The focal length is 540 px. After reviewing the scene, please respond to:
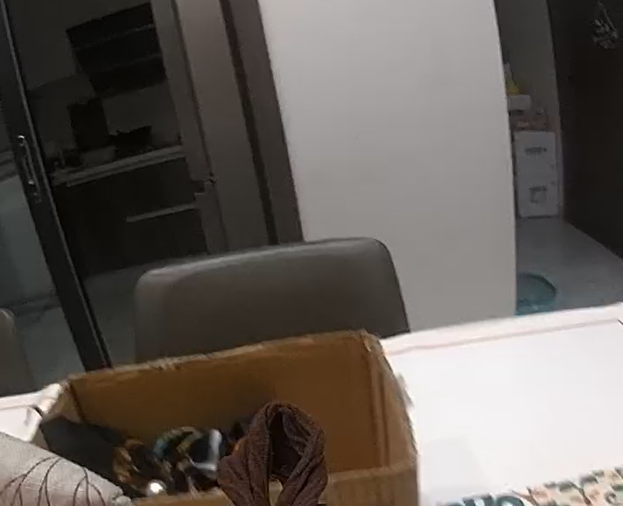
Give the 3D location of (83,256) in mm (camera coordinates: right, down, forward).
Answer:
(-1561, -23, 3511)

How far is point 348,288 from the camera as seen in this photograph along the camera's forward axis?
0.71m

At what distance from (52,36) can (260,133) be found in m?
2.71

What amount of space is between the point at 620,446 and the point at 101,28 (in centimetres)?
366.8

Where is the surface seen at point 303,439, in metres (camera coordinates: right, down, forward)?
(-0.002, 0.044, 0.122)

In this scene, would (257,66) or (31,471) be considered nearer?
(31,471)

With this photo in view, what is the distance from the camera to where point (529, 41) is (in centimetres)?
336.3

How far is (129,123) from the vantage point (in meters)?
3.62

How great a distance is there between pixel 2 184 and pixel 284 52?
37.76 inches

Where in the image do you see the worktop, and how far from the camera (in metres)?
[570, 409], 0.483 metres

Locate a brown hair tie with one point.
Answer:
(276, 488)

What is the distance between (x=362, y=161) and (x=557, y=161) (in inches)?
100.50

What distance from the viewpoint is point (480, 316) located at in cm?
154.8

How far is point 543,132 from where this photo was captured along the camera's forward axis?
3358 mm

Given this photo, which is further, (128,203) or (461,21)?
(128,203)

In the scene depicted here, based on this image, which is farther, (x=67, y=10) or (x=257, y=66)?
(x=67, y=10)

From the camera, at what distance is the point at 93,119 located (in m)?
3.60

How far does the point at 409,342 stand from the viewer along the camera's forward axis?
655 millimetres

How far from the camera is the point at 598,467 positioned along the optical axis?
1.301 feet
